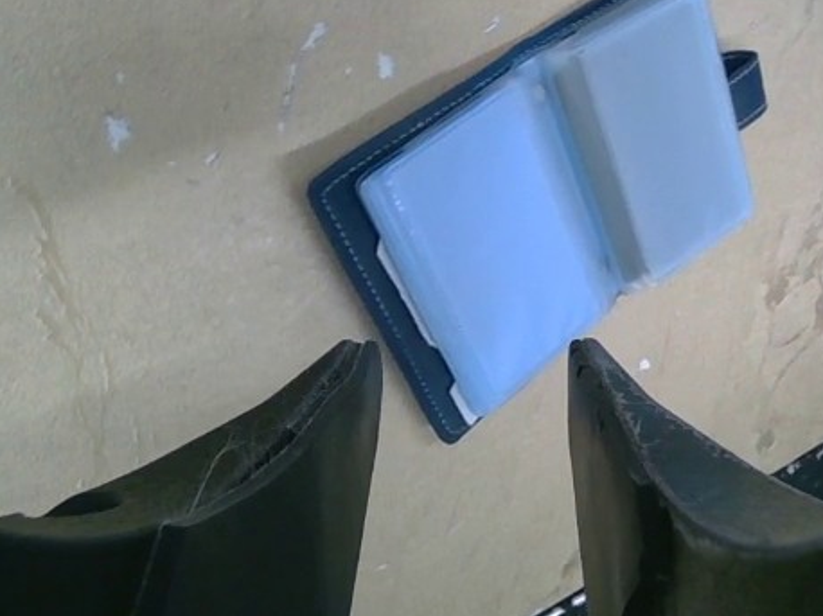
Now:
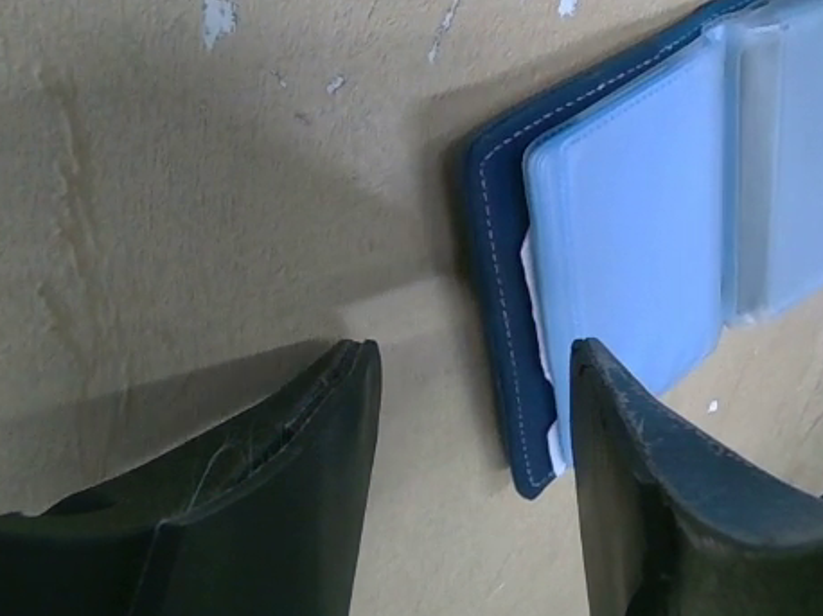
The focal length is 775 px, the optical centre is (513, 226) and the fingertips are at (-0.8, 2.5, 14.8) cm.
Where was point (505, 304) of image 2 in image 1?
[376, 292]
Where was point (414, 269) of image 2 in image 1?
[305, 274]
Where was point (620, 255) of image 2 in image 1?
[472, 246]
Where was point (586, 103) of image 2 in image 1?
[409, 137]
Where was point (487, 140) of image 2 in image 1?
[326, 178]
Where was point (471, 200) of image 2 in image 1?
[325, 220]
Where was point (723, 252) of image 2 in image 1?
[592, 233]
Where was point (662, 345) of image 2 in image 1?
[546, 314]
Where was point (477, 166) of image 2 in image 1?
[319, 196]
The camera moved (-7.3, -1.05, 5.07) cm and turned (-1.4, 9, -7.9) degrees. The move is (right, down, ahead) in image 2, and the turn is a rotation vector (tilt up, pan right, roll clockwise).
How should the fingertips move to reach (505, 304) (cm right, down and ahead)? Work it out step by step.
Same point in image 1: (376, 292)
Lens distortion: small
With the camera's turn undone = (376, 292) rotated by (1.4, -9, 7.9) degrees = (240, 247)
Shift in x = 240 − 505 = -265 px
Pixels from centre = 240 − 513 = -273 px
Depth = (focal length × move right − pixels from centre × move ahead) ÷ shift = (775 × (-7.3) − (-273) × 5.07) ÷ (-265) = (-5657.5 − (-1384.11)) ÷ (-265) = -4273.39 ÷ (-265) = 16.1 cm
Right of the camera = (x − centre x) × depth ÷ focal length = (505 − 513) × 16.1 ÷ 775 = -0.2 cm
Down from the camera = (y − centre y) × depth ÷ focal length = (304 − 226) × 16.1 ÷ 775 = 1.6 cm
Offset = (right, down, depth) − fingertips = (-0.2, 1.6, 16.1) − (-0.8, 2.5, 14.8) = (0.6, -0.9, 1.3) cm
Between the fingers? no
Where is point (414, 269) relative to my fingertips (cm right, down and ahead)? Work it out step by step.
Same point in image 1: (305, 274)
Lens distortion: small
With the camera's turn undone = (305, 274) rotated by (1.4, -9, 7.9) degrees = (164, 218)
Shift in x = 164 − 414 = -250 px
Pixels from centre = 164 − 513 = -349 px
Depth = (focal length × move right − pixels from centre × move ahead) ÷ shift = (775 × (-7.3) − (-349) × 5.07) ÷ (-250) = (-5657.5 − (-1769.43)) ÷ (-250) = -3888.07 ÷ (-250) = 15.6 cm
Right of the camera = (x − centre x) × depth ÷ focal length = (414 − 513) × 15.6 ÷ 775 = -2.0 cm
Down from the camera = (y − centre y) × depth ÷ focal length = (269 − 226) × 15.6 ÷ 775 = 0.9 cm
Offset = (right, down, depth) − fingertips = (-2.0, 0.9, 15.6) − (-0.8, 2.5, 14.8) = (-1.2, -1.6, 0.8) cm
Between the fingers? no
